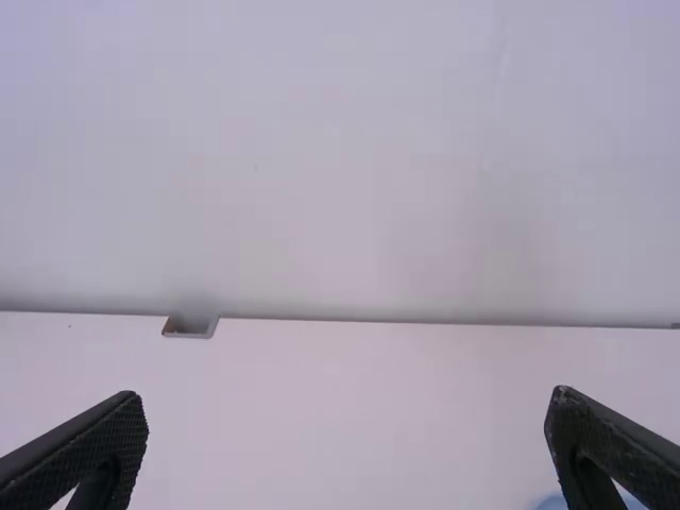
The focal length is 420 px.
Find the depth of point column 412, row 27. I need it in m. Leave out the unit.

0.300

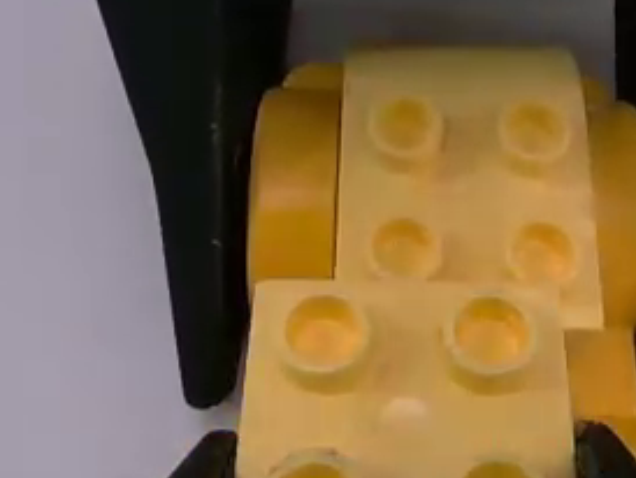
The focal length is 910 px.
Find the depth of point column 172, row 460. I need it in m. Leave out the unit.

0.139

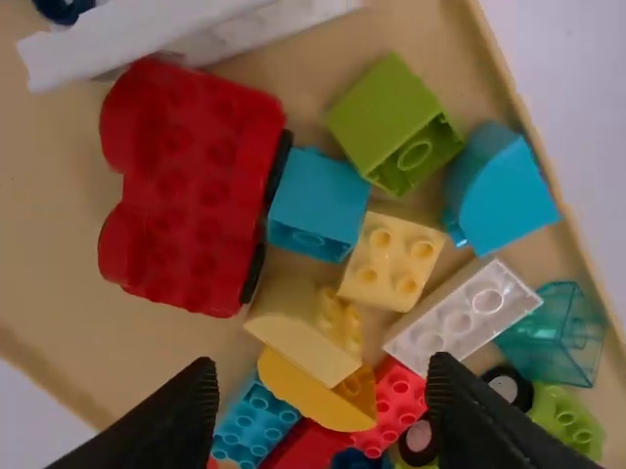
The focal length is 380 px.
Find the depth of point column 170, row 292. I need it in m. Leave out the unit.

0.151

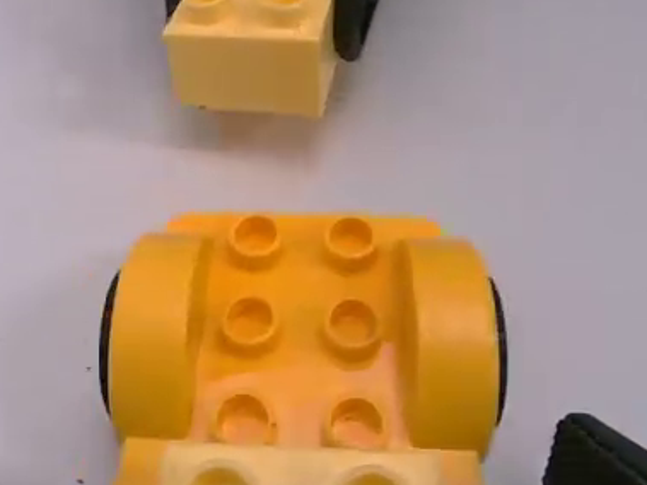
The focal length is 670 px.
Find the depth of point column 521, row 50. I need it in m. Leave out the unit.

0.182

